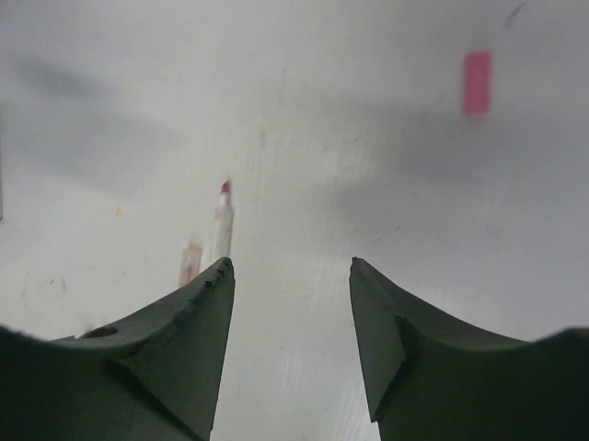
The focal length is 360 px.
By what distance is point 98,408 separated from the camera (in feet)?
0.172

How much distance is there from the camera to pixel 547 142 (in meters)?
0.184

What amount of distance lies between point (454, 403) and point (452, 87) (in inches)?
7.06

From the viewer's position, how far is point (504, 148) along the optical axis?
0.627 feet

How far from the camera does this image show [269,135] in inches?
9.32

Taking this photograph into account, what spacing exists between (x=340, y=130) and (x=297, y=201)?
0.054m

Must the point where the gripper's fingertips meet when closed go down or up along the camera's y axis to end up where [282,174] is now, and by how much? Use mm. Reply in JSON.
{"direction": "up", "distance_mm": 50}

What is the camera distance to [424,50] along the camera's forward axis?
0.193 m

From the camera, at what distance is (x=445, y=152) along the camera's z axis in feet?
0.662

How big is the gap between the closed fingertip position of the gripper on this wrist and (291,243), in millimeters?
102

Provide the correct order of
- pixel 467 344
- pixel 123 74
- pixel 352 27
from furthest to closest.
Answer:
pixel 123 74, pixel 352 27, pixel 467 344

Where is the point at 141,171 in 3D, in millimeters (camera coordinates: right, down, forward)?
(-122, -41, 282)

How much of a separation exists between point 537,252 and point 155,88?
0.269 metres

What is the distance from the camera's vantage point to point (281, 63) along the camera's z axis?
222 millimetres

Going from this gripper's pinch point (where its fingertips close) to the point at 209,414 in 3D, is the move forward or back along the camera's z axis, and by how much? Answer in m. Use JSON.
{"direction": "back", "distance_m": 0.044}

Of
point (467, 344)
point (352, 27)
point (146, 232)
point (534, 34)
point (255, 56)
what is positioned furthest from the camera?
point (146, 232)

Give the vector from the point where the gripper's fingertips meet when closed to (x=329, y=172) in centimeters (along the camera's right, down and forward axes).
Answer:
(2.3, -5.0, 7.9)

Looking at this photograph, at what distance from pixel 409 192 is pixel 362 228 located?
0.037 m

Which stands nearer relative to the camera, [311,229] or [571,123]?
[571,123]

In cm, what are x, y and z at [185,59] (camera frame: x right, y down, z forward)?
(-7.6, -11.3, 24.4)

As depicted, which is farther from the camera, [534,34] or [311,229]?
[311,229]

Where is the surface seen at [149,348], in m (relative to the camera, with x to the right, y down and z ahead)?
(-0.026, 0.022, 0.062)

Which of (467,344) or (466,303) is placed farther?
(466,303)

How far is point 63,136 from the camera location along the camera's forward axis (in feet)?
0.991

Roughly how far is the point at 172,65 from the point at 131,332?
0.226 meters

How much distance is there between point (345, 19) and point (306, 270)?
0.159 m

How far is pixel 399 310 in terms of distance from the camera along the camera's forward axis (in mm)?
90
